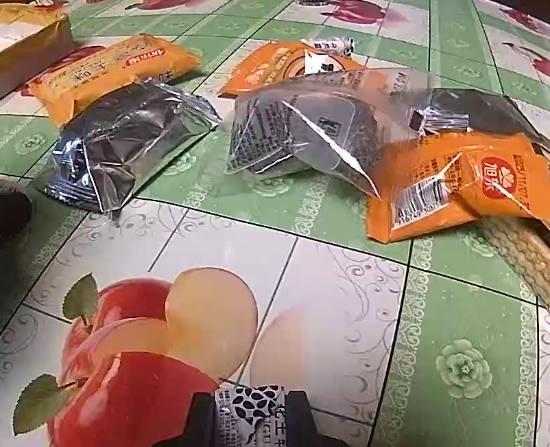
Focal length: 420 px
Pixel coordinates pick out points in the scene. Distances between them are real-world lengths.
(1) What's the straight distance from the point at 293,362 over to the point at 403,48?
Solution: Roughly 11 inches.
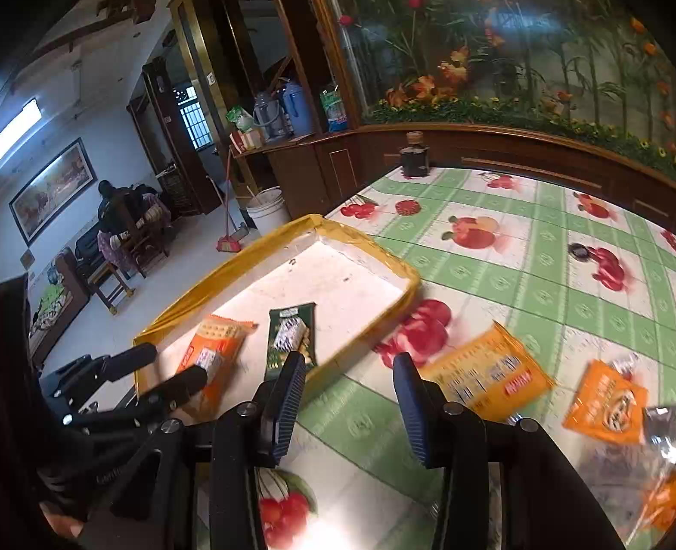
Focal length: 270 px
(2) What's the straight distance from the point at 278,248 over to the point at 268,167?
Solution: Roughly 72 inches.
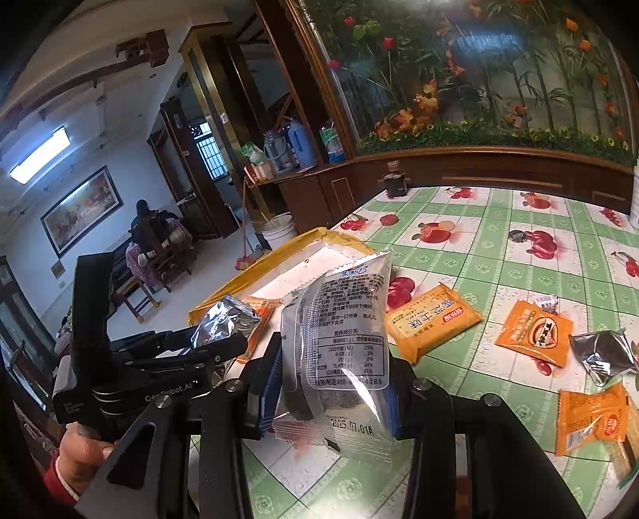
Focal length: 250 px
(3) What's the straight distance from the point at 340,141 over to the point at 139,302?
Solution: Roughly 120 inches.
